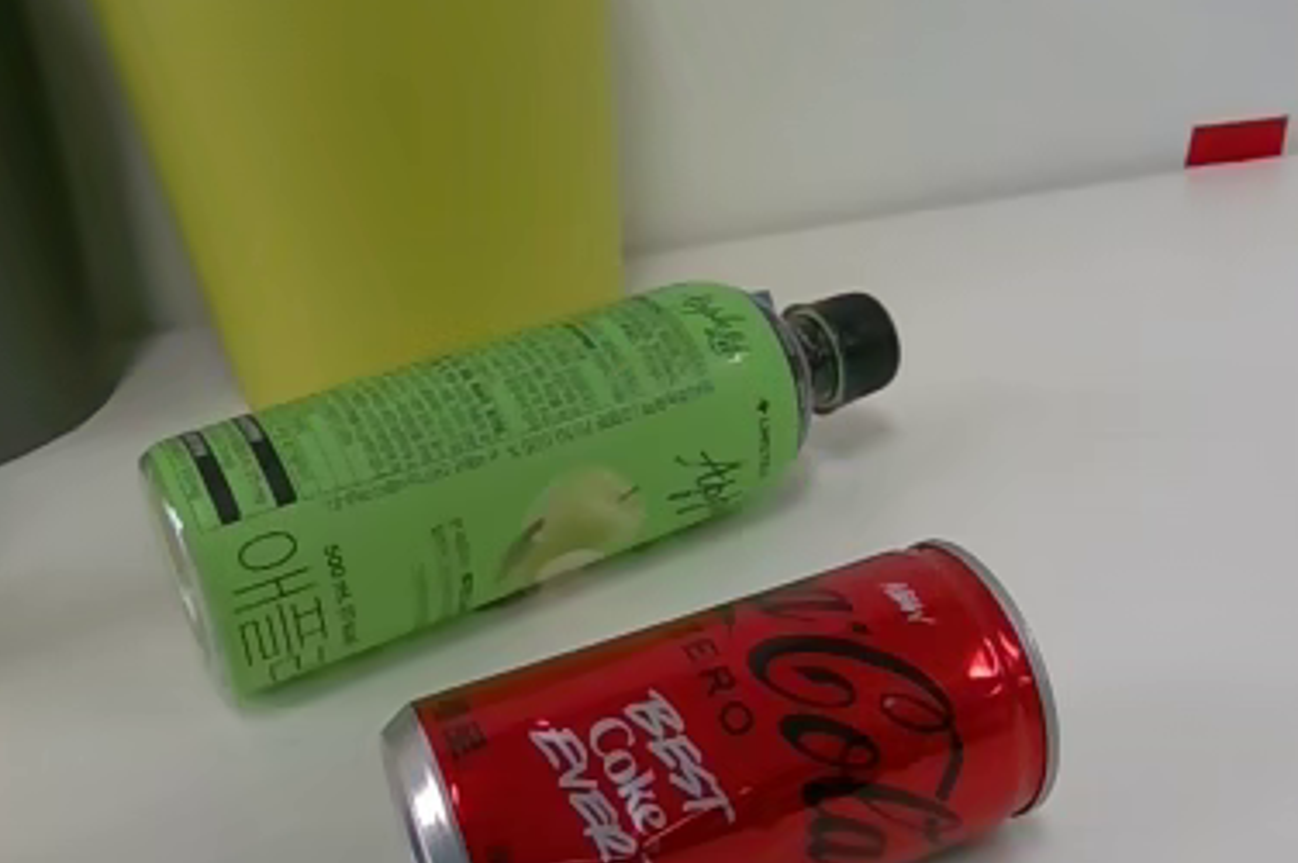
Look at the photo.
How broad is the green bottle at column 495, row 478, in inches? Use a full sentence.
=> The width of the green bottle at column 495, row 478 is 2.4 inches.
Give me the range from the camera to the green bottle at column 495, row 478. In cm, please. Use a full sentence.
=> The green bottle at column 495, row 478 lies at roughly 32.0 centimeters from the camera.
